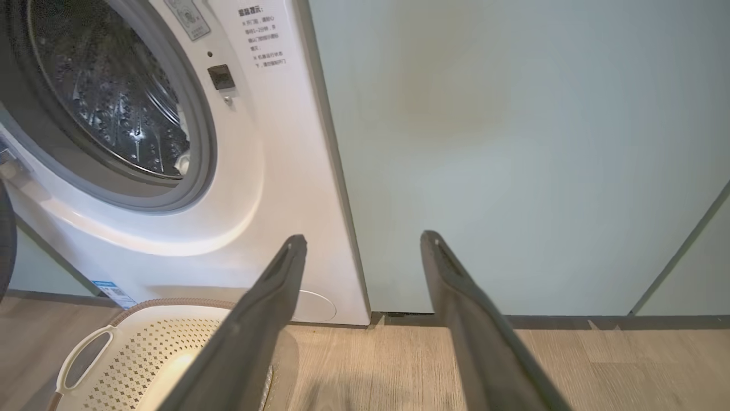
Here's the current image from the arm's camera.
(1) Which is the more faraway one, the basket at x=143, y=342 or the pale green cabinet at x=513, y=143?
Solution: The basket
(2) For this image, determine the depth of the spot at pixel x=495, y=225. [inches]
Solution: About 13.3 inches
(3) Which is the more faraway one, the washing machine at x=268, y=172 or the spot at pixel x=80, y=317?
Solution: The spot at pixel x=80, y=317
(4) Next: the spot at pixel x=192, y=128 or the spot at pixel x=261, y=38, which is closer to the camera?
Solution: The spot at pixel x=261, y=38
